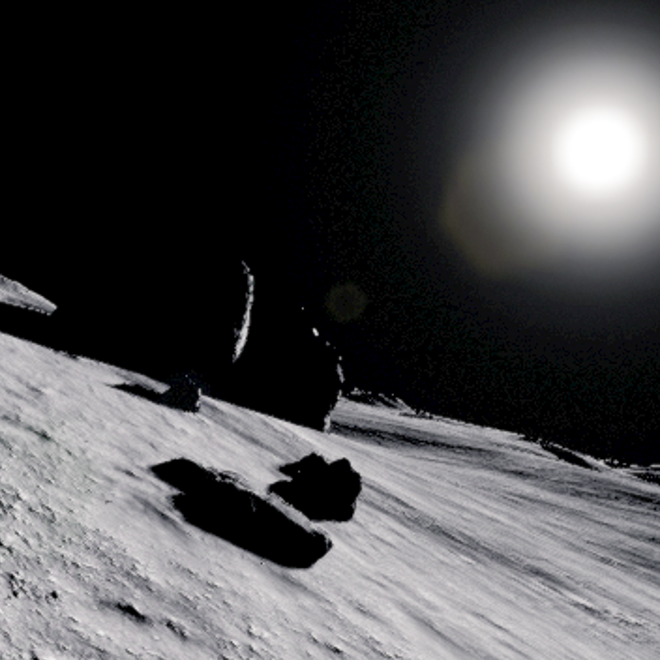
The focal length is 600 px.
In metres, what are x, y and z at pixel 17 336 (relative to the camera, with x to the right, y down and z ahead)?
(-9.55, 0.27, 17.44)

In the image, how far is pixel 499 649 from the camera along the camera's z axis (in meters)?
9.09

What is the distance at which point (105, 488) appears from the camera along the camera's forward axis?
7.17 metres

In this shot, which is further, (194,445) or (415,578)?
(194,445)

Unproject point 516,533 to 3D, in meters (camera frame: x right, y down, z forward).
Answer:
(8.21, 9.26, 27.58)

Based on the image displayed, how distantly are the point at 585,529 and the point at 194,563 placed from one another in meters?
37.1

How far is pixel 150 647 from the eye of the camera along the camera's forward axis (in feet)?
13.5

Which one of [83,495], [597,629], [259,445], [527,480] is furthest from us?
[527,480]

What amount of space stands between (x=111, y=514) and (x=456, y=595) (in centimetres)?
759

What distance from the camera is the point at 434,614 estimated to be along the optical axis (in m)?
9.32

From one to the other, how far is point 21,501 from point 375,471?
81.9ft

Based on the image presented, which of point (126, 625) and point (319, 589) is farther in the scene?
point (319, 589)

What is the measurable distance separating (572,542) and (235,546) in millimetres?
28497

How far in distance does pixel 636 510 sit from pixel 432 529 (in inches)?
1628

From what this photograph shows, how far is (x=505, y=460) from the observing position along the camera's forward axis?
7753 cm

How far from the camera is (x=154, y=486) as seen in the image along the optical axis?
8.34 meters

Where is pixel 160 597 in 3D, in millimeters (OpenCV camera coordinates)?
(-1471, 2310, 4967)

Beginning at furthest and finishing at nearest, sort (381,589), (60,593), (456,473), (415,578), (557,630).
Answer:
(456,473) → (557,630) → (415,578) → (381,589) → (60,593)

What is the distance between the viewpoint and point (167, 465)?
10066mm

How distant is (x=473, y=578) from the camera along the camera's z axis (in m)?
14.6

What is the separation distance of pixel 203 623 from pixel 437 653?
385cm

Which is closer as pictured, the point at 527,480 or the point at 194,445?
the point at 194,445

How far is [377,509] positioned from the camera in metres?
18.9
